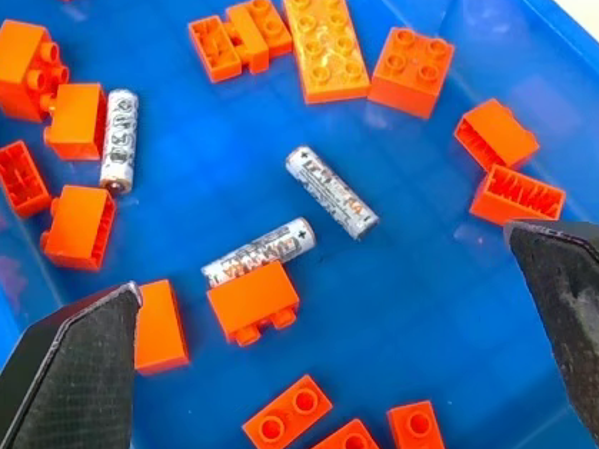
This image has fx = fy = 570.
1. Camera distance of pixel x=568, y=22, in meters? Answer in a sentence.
From the viewpoint of this photo, pixel x=568, y=22 is 0.214 metres away.
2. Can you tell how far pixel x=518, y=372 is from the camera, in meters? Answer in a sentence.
The distance between the camera and pixel x=518, y=372 comes out to 0.214 metres.
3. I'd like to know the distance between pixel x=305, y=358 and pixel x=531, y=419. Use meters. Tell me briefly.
Going straight from pixel x=305, y=358 to pixel x=531, y=419 covers 0.086 metres.
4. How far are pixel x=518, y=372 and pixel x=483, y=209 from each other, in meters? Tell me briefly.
The distance of pixel x=518, y=372 from pixel x=483, y=209 is about 0.065 metres.
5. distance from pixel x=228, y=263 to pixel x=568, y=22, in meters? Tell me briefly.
The 3D distance between pixel x=228, y=263 and pixel x=568, y=22 comes to 0.154 metres.
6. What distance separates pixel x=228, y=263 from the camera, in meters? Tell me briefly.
Pixel x=228, y=263 sits 0.211 metres from the camera.
